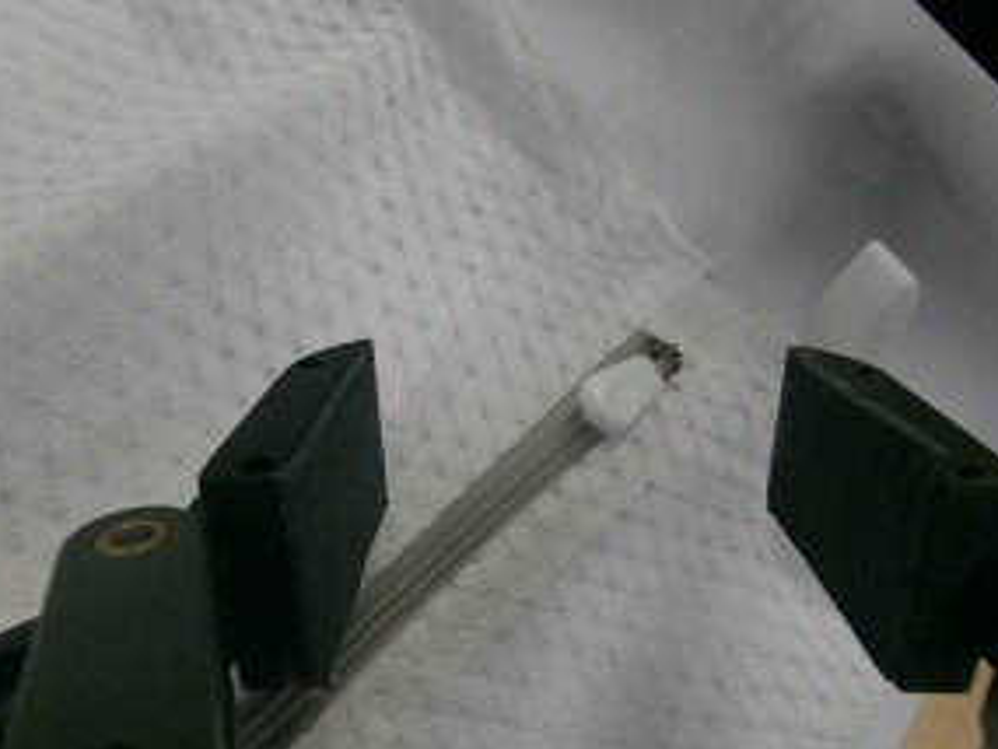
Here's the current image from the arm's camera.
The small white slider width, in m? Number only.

0.013

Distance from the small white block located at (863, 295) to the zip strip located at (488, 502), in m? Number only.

0.086

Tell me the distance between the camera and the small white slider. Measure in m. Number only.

0.152

